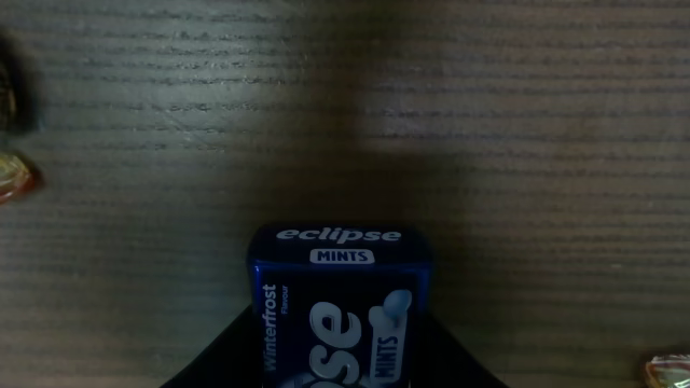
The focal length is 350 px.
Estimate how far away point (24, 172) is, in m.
0.082
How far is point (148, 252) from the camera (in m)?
0.090
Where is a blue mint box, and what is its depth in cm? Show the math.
Location: (339, 275)
Edge pixels: (253, 306), (426, 306)
Apparent span = 426 - 253 = 173 px
True span: about 3.3 cm
Distance from the camera = focal length * true span / apparent span = 350 * 3.3 / 173 = 6.7 cm
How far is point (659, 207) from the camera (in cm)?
9.1
